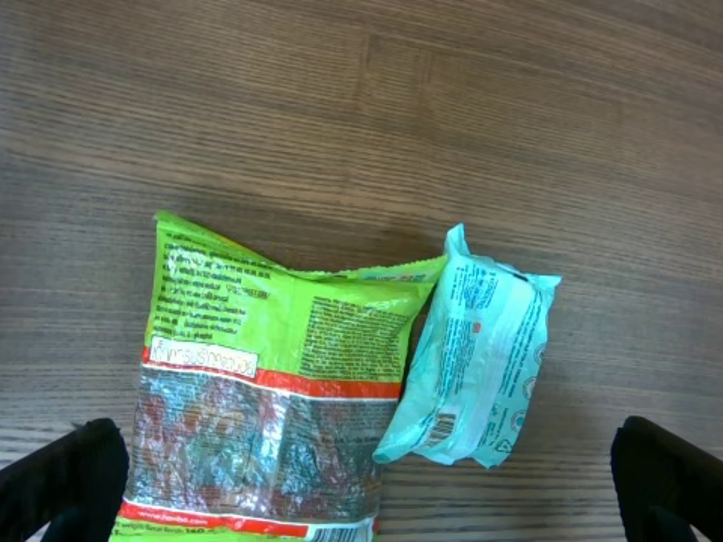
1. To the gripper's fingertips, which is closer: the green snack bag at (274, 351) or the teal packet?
the green snack bag
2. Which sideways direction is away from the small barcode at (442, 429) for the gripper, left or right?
left
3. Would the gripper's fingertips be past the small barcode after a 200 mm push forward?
yes
